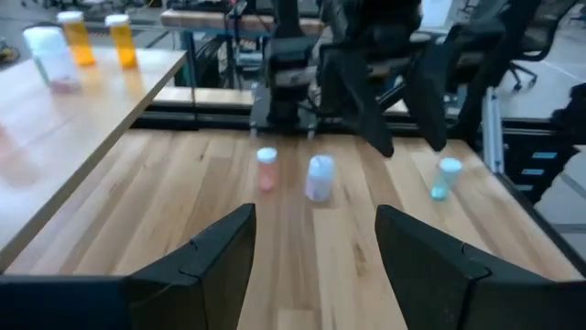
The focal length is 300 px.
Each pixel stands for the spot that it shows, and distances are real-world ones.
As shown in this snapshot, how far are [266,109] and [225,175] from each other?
18.9 centimetres

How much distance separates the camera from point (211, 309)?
0.062 meters

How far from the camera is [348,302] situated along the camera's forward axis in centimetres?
30.5

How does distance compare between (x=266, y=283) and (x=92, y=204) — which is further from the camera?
(x=92, y=204)

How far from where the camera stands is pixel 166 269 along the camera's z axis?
0.060 meters

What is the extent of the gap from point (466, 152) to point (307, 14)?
47.04 inches

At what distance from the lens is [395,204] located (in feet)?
1.399

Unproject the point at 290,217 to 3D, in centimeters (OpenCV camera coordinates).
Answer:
(-0.6, 6.7, 39.6)

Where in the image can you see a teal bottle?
(446,179)

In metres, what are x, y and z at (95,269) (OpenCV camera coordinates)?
(-0.215, 0.109, 0.317)

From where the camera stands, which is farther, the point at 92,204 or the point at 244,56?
the point at 244,56

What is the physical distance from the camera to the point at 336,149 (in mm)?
532

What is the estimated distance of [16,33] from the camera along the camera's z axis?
3.277 m

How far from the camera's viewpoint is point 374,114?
0.222 m

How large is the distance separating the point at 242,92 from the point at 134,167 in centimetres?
31.2

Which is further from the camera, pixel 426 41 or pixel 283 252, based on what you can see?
pixel 283 252

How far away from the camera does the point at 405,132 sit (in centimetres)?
57.4

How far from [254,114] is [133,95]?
261mm
